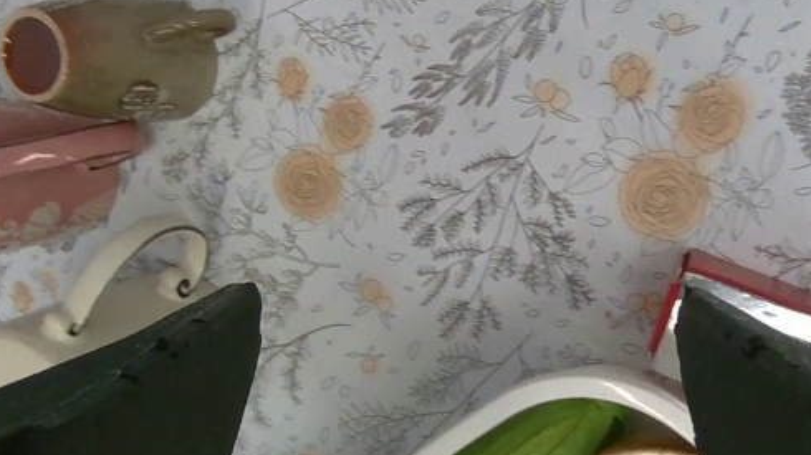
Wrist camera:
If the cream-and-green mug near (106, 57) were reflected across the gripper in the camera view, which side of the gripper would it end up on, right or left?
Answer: Right
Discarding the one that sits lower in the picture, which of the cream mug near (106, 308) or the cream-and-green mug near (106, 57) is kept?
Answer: The cream-and-green mug
